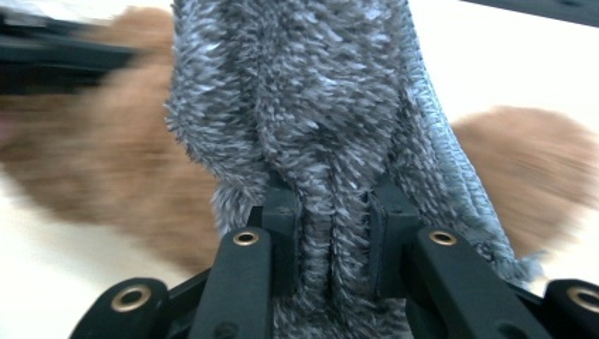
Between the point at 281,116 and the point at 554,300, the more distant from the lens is the point at 281,116.
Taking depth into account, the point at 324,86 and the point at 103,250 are 24.0 cm apart.
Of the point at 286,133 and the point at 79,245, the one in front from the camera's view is the point at 286,133.
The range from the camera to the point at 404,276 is 7.4 cm.
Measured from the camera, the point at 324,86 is 7.5 cm away.
